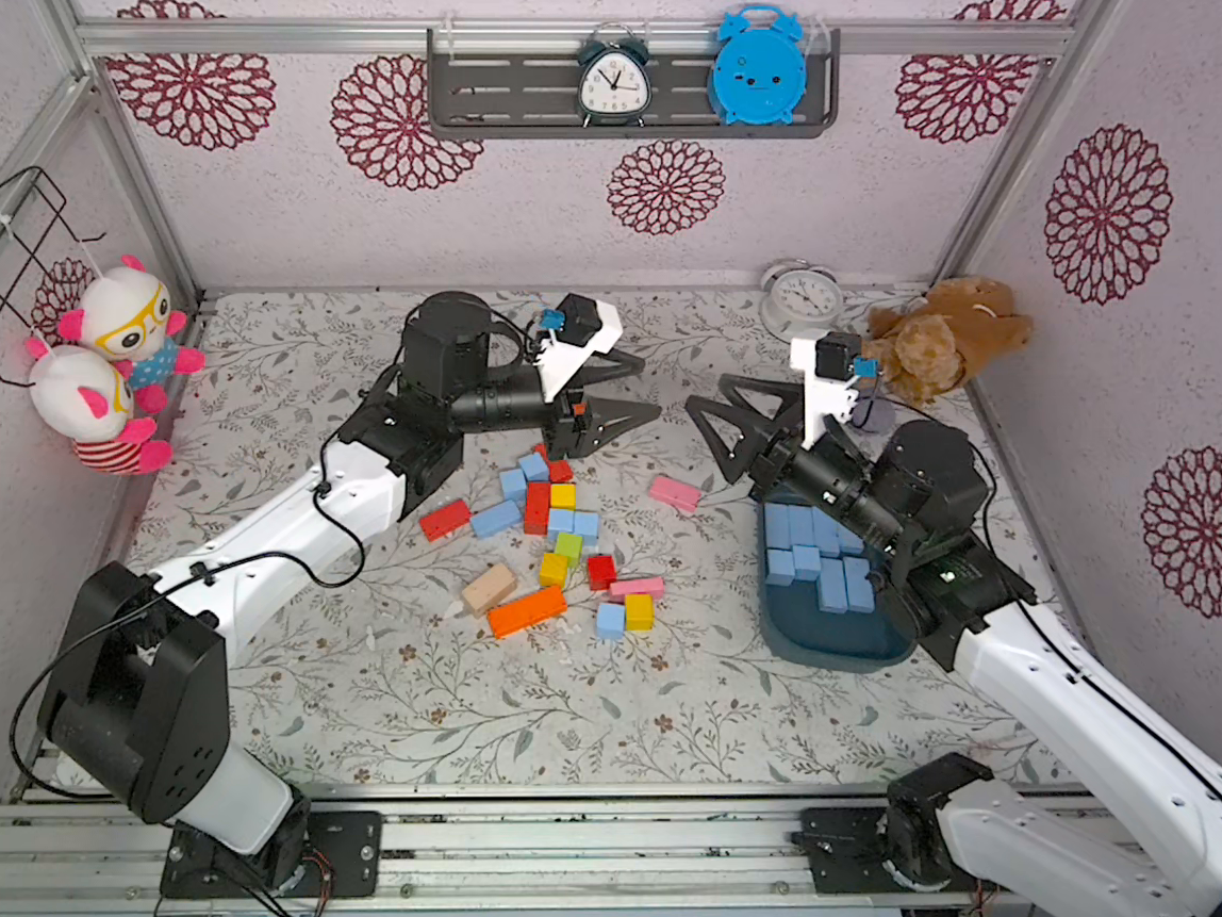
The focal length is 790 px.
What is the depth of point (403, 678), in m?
0.866
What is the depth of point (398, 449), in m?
0.595
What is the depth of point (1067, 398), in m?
0.998
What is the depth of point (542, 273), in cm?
127.2
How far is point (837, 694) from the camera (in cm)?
85.3
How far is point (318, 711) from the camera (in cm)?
84.2
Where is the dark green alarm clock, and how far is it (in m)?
(614, 84), 0.920 m
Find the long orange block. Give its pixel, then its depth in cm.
(521, 615), 90.7 cm
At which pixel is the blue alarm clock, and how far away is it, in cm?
(758, 77), 91.7 cm
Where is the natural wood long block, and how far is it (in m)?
(490, 589), 0.906 m
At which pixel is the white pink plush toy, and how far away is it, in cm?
(84, 397), 84.1 cm
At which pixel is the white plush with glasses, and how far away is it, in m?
(127, 313), 0.953 m
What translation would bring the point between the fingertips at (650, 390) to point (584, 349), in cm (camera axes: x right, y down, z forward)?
-6.5, -3.5, -8.6
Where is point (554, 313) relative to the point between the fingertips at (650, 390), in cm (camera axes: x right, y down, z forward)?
-9.0, -6.2, -10.0
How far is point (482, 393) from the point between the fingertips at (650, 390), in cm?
15.9
